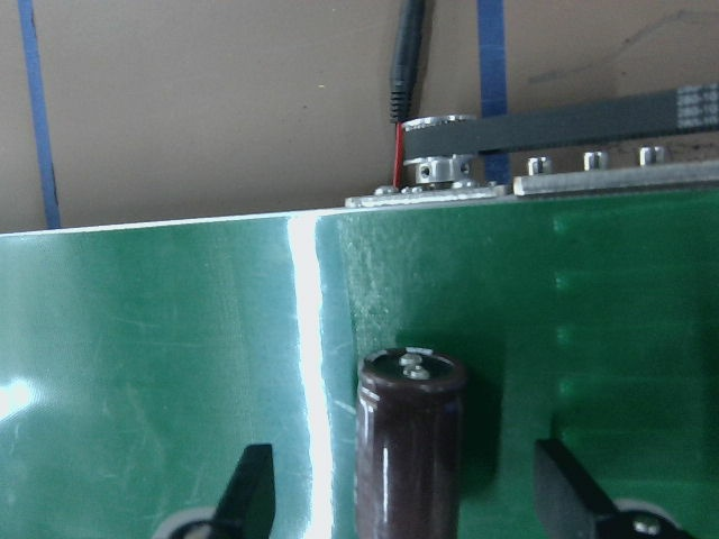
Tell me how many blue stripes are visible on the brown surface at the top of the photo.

There are two blue stripes.

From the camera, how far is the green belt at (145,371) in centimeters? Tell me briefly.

Close to 19.9 centimeters.

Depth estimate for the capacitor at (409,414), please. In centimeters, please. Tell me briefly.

Estimated at 13.7 centimeters.

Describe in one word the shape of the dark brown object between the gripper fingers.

Cylindrical

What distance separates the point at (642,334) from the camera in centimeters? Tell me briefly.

About 13.9 centimeters.

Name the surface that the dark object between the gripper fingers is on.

A shiny green conveyor belt

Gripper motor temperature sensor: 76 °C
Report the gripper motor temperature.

76 °C

